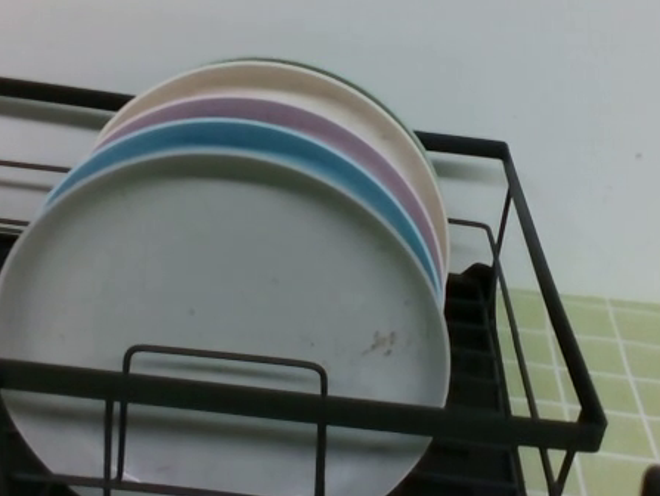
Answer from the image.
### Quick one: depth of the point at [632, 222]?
From the viewpoint of this photo, the point at [632, 222] is 62.6 cm away.

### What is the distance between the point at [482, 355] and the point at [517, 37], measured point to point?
A straight line from the point at [482, 355] to the point at [517, 37] would be 19.7 cm long.

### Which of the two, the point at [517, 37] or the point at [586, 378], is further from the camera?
Between the point at [586, 378] and the point at [517, 37], the one that lies farther from the camera is the point at [517, 37].

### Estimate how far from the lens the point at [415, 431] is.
The distance from the camera to the point at [415, 431] is 31.0 cm.

